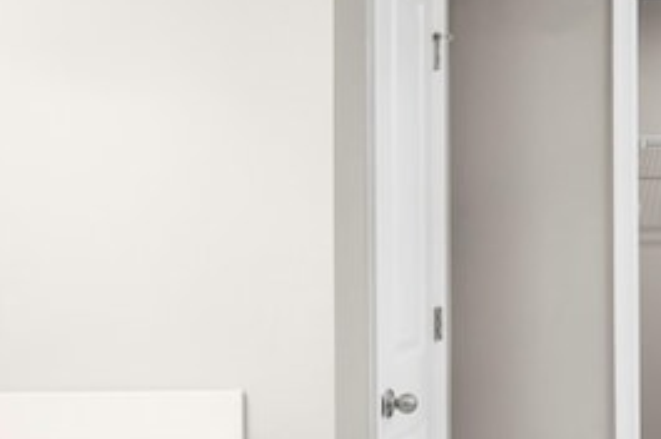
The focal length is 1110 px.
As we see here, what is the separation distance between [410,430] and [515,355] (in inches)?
21.3

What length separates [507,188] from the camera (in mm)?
3280

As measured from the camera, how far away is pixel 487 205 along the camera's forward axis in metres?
3.29

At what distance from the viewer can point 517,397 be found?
3.26 m

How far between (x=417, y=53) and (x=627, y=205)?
0.79 m

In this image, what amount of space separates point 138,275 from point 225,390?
0.30m

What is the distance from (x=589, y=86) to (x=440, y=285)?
75 cm

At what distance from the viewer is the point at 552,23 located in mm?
3281

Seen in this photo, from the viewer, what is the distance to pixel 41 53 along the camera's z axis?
241cm

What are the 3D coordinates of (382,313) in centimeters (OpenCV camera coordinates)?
(12, 22, 261)

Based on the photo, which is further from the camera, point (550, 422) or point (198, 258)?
point (550, 422)

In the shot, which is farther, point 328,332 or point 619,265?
point 619,265

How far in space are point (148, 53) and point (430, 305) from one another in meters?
1.11

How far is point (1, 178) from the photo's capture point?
2.43m

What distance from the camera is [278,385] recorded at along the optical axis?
2282mm

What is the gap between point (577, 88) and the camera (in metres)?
3.25

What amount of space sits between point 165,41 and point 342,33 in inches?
14.1

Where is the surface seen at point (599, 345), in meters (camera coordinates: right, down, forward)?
(0.80, 0.37, 3.22)

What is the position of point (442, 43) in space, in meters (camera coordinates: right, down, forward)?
(0.32, -0.50, 3.16)

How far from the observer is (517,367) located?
10.7 ft

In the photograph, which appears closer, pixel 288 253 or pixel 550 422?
pixel 288 253
